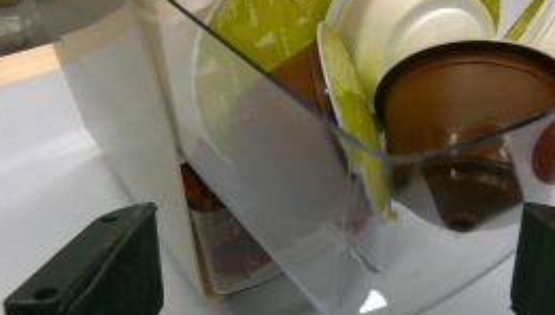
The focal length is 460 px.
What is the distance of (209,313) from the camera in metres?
0.22

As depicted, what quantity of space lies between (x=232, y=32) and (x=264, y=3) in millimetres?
14

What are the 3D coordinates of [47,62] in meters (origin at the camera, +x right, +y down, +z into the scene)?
(-0.209, -0.085, 0.438)

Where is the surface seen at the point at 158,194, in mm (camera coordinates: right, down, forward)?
(-50, 16, 195)

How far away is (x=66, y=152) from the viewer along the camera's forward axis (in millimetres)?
318

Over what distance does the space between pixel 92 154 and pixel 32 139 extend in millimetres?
50

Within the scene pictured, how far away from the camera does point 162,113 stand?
0.14 metres

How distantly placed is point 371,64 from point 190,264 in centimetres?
11.7

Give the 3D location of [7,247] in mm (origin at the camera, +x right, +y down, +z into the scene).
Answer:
(-149, 50, 258)

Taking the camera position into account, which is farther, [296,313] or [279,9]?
[296,313]

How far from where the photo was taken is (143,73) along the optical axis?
0.14 meters

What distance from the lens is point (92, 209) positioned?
0.28 meters

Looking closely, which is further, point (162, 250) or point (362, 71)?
point (162, 250)

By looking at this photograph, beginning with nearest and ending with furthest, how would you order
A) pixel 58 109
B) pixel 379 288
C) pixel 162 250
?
pixel 379 288
pixel 162 250
pixel 58 109

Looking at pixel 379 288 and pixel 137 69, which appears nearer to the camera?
pixel 379 288

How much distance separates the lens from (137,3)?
11.9 cm

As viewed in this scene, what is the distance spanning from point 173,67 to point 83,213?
185 millimetres

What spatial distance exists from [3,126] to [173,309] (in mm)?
210

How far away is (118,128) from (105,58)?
4.8cm

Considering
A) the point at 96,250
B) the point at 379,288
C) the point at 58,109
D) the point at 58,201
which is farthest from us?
the point at 58,109

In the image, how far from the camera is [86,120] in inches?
11.07

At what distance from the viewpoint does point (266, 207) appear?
0.392 ft

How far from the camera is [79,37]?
18.7 cm
